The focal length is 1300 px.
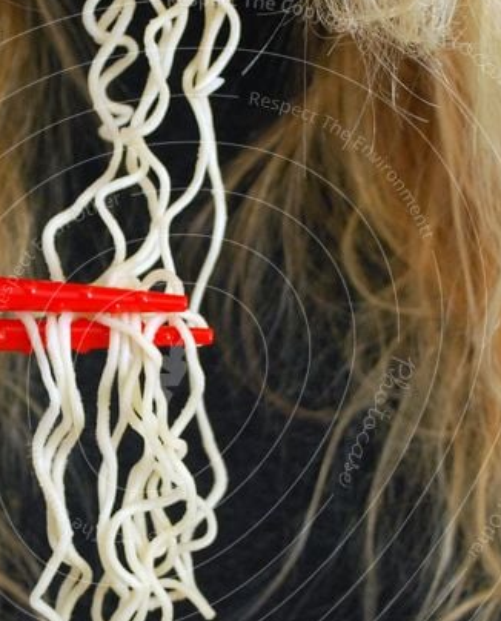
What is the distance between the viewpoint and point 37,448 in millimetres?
474

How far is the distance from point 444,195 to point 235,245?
9 centimetres

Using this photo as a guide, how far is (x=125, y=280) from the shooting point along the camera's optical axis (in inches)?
18.9

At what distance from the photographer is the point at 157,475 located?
0.50 metres

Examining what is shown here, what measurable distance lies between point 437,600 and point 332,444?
0.09 metres

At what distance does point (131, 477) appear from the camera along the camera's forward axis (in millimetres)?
496

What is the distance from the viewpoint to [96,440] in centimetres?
56

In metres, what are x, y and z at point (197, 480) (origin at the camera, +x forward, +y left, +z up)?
(0.56, 0.02, -0.07)

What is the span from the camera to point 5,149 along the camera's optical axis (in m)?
0.56

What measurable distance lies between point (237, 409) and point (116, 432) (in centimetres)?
8

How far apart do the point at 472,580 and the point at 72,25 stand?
0.99ft

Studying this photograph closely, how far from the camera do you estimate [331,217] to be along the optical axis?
1.89ft

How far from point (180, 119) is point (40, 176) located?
6cm

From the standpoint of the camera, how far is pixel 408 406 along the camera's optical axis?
0.58m

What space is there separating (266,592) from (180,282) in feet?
0.51

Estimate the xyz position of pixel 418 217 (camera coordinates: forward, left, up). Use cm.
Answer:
(57, -7, 4)

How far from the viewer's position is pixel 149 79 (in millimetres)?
504

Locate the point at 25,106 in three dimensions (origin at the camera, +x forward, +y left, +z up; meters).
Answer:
(0.56, 0.10, 0.09)
